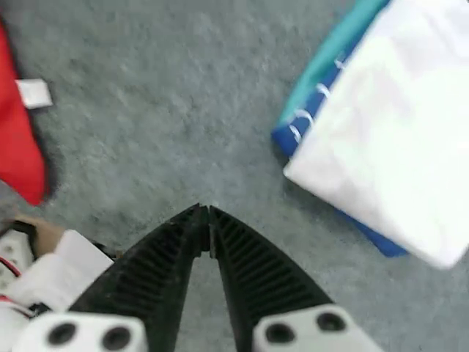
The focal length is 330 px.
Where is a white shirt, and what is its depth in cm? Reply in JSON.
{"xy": [388, 125], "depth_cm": 24.2}
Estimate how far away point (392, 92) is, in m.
0.240
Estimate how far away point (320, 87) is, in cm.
24.5
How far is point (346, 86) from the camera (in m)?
0.238
